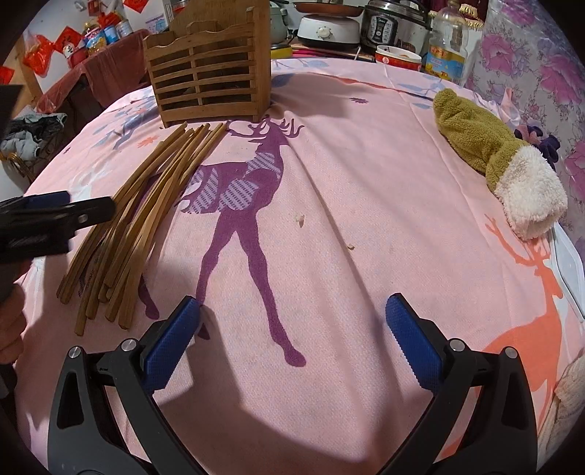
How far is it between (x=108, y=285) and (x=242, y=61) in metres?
0.23

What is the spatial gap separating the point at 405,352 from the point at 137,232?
180mm

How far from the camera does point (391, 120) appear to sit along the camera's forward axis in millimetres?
224

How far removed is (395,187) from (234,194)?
12.0 centimetres

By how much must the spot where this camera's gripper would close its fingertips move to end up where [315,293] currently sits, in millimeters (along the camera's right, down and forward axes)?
(10, -6, -18)

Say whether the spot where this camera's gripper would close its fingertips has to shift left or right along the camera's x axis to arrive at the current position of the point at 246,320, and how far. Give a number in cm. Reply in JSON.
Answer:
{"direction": "left", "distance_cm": 2.5}

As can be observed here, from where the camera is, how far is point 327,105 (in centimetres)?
24.3

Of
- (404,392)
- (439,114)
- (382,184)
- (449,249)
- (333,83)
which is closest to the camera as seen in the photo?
(404,392)

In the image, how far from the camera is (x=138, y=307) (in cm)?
10.7

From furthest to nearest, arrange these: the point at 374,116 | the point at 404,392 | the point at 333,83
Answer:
the point at 333,83, the point at 374,116, the point at 404,392

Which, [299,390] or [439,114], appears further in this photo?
[439,114]

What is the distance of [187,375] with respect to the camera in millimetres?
87

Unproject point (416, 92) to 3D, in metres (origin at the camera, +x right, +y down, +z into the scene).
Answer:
(0.226, -0.259, 0.306)

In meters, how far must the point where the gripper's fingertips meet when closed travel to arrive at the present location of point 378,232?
0.06

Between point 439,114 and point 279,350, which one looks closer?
point 279,350

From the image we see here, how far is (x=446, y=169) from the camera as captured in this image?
175 mm

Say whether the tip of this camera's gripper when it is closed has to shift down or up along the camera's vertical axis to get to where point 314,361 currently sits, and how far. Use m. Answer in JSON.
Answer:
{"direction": "down", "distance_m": 0.023}

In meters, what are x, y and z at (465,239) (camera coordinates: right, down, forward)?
(0.124, 0.004, 0.127)

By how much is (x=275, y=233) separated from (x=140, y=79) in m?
2.14

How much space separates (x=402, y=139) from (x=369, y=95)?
0.13m

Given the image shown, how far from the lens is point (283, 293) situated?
0.369 ft

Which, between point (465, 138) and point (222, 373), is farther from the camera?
point (465, 138)

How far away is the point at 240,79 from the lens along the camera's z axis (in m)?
0.19

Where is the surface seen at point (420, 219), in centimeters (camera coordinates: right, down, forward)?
(8.8, -1.0, 13.8)

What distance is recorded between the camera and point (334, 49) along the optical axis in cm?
56.8

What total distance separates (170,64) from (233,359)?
293mm

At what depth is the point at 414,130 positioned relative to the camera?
0.699 feet
